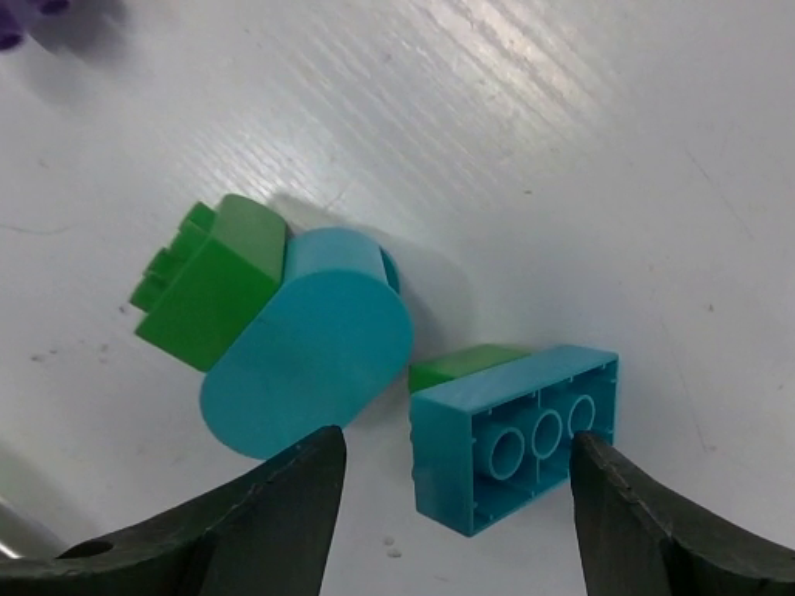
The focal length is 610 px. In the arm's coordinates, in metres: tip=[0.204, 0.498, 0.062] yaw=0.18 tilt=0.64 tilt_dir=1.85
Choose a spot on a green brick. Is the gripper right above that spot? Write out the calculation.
Green brick: pixel (201, 287)
Spot straight below the gripper: (454, 443)
Error right in the image ≈ -0.058 m
Error up in the image ≈ 0.039 m
Image right, in the arm's axes = (cos(yaw), sin(yaw)) = (cos(0.18), sin(0.18)) = (0.984, 0.179)
Image up, in the arm's axes = (-sin(yaw), cos(yaw)) = (-0.179, 0.984)
Move = error right × image right + error up × image up = -0.058 × (0.984, 0.179) + 0.039 × (-0.179, 0.984) = (-0.064, 0.028) m
Goal = tip + move = (0.204, 0.498) + (-0.064, 0.028) = (0.140, 0.526) m
Length of the move = √((-0.064)² + 0.028²) = 0.070 m
Lined up (within 0.02 m)? 0.070 ≥ 0.02, so no
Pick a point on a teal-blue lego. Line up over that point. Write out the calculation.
Teal-blue lego: pixel (511, 434)
Spot straight below the gripper: (454, 443)
Error right in the image ≈ 0.014 m
Error up in the image ≈ 0.003 m
Image right, in the arm's axes = (cos(yaw), sin(yaw)) = (cos(0.18), sin(0.18)) = (0.984, 0.179)
Image up, in the arm's axes = (-sin(yaw), cos(yaw)) = (-0.179, 0.984)
Move = error right × image right + error up × image up = 0.014 × (0.984, 0.179) + 0.003 × (-0.179, 0.984) = (0.013, 0.005) m
Goal = tip + move = (0.204, 0.498) + (0.013, 0.005) = (0.217, 0.503) m
Length of the move = √(0.013² + 0.005²) = 0.014 m
Already lined up (within 0.02 m)? 0.014 < 0.02, so yes
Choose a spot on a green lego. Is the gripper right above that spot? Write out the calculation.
Green lego: pixel (464, 366)
Spot straight below the gripper: (454, 443)
Error right in the image ≈ 0.001 m
Error up in the image ≈ 0.014 m
Image right, in the arm's axes = (cos(yaw), sin(yaw)) = (cos(0.18), sin(0.18)) = (0.984, 0.179)
Image up, in the arm's axes = (-sin(yaw), cos(yaw)) = (-0.179, 0.984)
Move = error right × image right + error up × image up = 0.001 × (0.984, 0.179) + 0.014 × (-0.179, 0.984) = (-0.002, 0.014) m
Goal = tip + move = (0.204, 0.498) + (-0.002, 0.014) = (0.202, 0.512) m
Length of the move = √((-0.002)² + 0.014²) = 0.014 m
Lined up (within 0.02 m)? 0.014 < 0.02, so yes
